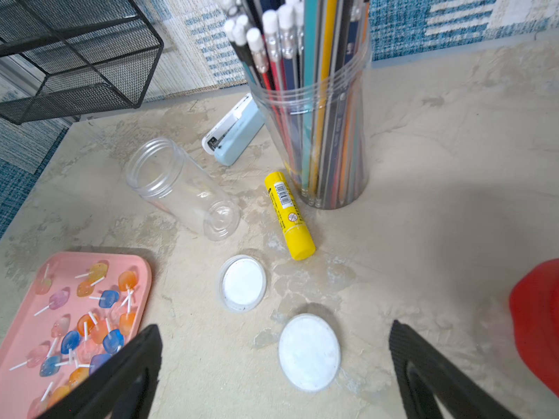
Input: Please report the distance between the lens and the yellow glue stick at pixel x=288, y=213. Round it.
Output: 0.25m
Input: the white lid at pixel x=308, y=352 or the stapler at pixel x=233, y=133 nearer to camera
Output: the white lid
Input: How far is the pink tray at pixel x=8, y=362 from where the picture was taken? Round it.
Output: 0.31m
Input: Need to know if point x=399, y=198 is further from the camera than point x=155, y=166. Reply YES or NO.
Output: YES
